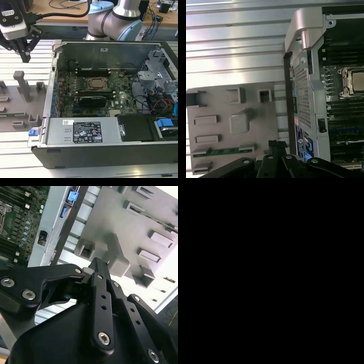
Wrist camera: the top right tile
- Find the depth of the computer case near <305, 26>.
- ~21.1cm
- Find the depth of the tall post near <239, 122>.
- ~22.0cm
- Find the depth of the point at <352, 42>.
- ~36.3cm
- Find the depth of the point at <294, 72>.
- ~31.8cm
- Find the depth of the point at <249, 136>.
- ~35.2cm
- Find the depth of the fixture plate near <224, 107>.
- ~35.1cm
